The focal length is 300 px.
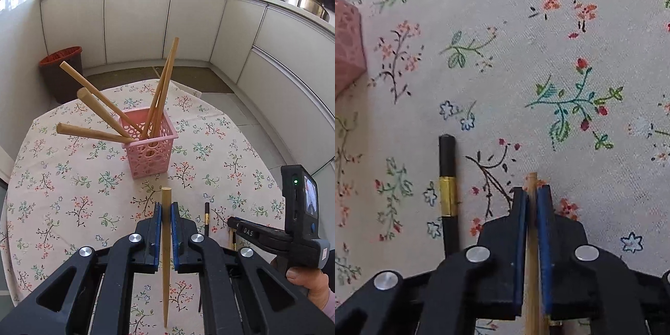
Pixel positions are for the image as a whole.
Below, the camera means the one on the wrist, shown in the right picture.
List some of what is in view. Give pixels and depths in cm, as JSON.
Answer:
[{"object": "black chopstick", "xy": [447, 186], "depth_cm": 14.7}]

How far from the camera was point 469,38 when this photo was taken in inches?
5.92

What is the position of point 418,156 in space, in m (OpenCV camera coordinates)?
(-0.048, -0.005, 0.163)

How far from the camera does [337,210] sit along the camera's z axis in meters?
0.198

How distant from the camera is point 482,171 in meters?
0.145

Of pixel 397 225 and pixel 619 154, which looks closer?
pixel 619 154

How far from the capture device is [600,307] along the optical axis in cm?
6.3

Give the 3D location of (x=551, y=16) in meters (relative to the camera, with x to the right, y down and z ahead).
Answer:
(0.024, -0.074, 0.130)

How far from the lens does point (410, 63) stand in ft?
0.551

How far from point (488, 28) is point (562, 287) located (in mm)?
131

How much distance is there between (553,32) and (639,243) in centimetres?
10.6

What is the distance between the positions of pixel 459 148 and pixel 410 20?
9.6cm

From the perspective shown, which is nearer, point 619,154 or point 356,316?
point 356,316

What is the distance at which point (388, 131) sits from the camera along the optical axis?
17.4 cm

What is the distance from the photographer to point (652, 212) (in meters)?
0.111

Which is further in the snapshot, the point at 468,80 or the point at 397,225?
the point at 397,225

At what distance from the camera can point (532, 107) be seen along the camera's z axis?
0.134m

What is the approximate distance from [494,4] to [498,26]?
15 millimetres
